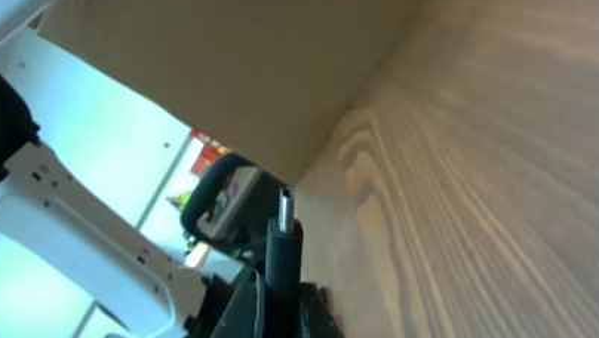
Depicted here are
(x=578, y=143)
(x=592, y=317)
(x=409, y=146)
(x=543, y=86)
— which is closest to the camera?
(x=592, y=317)

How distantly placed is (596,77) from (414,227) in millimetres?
210

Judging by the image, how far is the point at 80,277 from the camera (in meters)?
0.38

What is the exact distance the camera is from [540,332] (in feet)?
0.99

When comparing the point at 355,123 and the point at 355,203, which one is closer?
the point at 355,203

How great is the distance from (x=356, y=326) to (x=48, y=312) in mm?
2635

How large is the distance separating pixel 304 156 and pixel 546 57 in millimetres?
585

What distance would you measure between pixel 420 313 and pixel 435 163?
167 mm

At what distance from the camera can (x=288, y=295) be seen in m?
0.09

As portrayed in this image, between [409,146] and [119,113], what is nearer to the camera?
[409,146]

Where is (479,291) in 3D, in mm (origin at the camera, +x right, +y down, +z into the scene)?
(132, 89, 365)

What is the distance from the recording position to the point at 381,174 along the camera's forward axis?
62.7 cm

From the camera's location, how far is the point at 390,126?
68.2cm

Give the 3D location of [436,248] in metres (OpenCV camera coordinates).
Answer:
(0.122, 0.070, 0.439)

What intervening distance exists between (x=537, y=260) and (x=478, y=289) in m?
0.05

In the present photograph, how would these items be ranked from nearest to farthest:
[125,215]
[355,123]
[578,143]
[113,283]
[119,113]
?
1. [578,143]
2. [113,283]
3. [355,123]
4. [119,113]
5. [125,215]

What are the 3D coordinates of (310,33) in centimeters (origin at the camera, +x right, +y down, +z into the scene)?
(2.1, -25.0, 87.0)

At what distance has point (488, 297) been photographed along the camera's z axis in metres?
0.35

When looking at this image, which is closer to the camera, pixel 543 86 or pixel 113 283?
pixel 113 283

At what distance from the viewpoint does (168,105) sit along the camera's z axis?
0.92 meters

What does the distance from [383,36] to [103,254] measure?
67.2 cm

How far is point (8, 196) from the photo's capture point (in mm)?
336

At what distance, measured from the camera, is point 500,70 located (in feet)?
1.61
